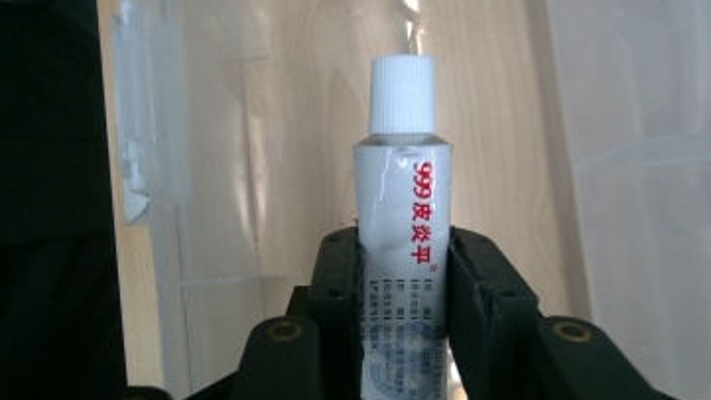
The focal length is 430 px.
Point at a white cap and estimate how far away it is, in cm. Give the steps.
Position in the image: (400, 73)
Endpoints: (401, 56), (401, 133)
Span in pixels = 133 - 56 = 77 px
Physical span: about 1.6 cm
Distance = focal length * physical span / span in pixels = 430 * 1.6 / 77 = 8.9 cm
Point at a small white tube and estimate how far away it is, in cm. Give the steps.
Position in the image: (400, 156)
Endpoints: (364, 263), (445, 264)
Span in pixels = sqrt((445 - 364)^2 + (264 - 263)^2) = 81 px
Physical span: about 1.8 cm
Distance = focal length * physical span / span in pixels = 430 * 1.8 / 81 = 9.6 cm
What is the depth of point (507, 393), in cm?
7.6
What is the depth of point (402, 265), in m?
0.092
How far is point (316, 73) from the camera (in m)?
0.233
